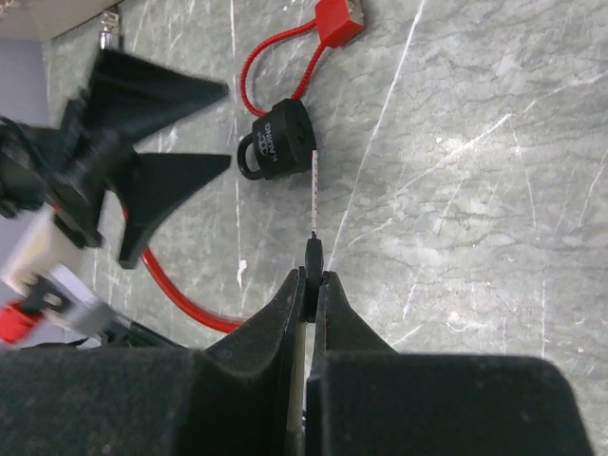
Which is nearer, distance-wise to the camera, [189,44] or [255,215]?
[255,215]

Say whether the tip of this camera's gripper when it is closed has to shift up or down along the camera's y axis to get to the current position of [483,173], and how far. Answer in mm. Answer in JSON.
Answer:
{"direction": "up", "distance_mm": 52}

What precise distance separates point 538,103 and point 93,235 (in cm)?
29.3

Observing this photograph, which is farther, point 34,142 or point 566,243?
point 34,142

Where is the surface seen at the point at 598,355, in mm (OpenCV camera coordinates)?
(167, 73, 221)

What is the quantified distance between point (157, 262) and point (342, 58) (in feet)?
1.198

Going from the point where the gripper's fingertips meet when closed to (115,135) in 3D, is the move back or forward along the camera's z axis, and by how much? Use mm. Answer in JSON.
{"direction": "forward", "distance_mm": 93}

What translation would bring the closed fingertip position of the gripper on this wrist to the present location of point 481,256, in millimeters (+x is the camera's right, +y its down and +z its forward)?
(111, 0, 110)

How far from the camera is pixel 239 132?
0.403 m

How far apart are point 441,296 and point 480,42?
0.547 ft

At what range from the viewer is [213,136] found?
0.432 metres

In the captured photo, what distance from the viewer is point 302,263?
0.370 metres

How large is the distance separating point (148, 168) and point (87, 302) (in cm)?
13.6

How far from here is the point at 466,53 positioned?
0.249 metres

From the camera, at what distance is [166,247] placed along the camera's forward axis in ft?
1.727

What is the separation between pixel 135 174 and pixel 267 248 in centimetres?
13.2

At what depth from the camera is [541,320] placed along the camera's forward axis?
0.240m

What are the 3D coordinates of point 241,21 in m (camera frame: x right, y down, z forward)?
(-0.057, -0.190, 0.381)

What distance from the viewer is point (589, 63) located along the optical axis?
20.7 centimetres

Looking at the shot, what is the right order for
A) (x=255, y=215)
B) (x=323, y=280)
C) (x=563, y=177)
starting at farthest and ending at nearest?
(x=255, y=215)
(x=563, y=177)
(x=323, y=280)

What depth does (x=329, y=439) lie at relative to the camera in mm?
29

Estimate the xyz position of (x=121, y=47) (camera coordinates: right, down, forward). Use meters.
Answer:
(-0.232, -0.231, 0.537)

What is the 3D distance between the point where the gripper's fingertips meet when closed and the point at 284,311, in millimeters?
49

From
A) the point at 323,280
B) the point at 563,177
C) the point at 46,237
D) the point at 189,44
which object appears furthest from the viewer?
the point at 189,44

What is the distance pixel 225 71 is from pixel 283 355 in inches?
15.00

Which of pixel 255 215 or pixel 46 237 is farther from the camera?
pixel 255 215

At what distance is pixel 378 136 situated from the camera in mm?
300
